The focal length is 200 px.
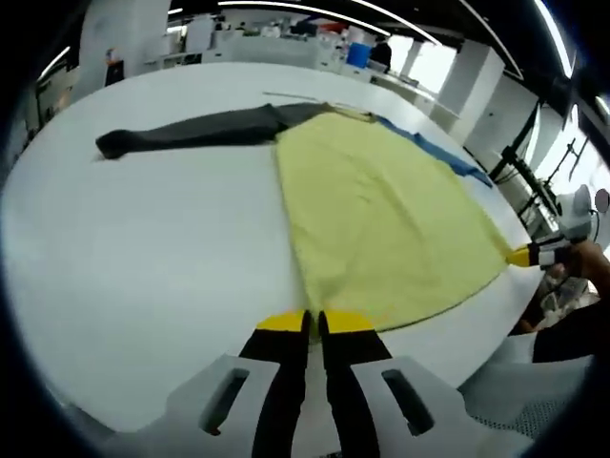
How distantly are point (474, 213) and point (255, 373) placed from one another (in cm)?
38.8

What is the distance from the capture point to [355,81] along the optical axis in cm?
82.3

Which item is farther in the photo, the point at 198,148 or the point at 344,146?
the point at 344,146

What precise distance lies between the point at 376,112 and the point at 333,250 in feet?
1.65

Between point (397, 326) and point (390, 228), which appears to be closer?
point (397, 326)

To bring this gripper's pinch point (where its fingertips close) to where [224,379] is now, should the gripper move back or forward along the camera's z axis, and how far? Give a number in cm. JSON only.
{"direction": "back", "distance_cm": 7.5}

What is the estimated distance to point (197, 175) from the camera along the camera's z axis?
0.607 ft

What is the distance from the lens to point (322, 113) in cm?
35.6

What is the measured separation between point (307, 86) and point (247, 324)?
0.63 m

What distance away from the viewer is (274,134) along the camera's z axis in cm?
26.0

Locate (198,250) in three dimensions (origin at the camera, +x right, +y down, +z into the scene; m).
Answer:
(-0.088, 0.019, 0.137)

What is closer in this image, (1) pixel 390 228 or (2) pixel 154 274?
(2) pixel 154 274

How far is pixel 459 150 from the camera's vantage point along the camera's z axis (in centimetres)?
55.5

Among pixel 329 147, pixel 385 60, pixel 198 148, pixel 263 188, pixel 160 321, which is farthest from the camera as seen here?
pixel 385 60

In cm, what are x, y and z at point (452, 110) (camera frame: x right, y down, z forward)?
(282.8, -233.7, 290.2)

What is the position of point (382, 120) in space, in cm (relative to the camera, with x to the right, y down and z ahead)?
(16.8, -25.2, 42.4)

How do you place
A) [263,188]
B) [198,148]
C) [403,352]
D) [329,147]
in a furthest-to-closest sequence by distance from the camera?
1. [329,147]
2. [198,148]
3. [263,188]
4. [403,352]

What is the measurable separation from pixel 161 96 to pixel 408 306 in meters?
0.63

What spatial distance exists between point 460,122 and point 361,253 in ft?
14.69

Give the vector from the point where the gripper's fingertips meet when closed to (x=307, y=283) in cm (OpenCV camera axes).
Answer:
(-0.2, -0.9, 1.5)

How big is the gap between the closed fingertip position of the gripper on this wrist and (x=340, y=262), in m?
0.04

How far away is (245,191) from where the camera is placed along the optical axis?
186 mm

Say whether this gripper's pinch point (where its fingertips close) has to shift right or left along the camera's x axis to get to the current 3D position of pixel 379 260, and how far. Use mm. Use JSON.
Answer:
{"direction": "right", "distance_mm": 60}

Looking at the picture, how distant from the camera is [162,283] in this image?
0.366 ft

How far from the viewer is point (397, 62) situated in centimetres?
383.5

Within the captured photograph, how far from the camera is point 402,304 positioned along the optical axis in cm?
14.6

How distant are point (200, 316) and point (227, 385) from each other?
7.5 cm
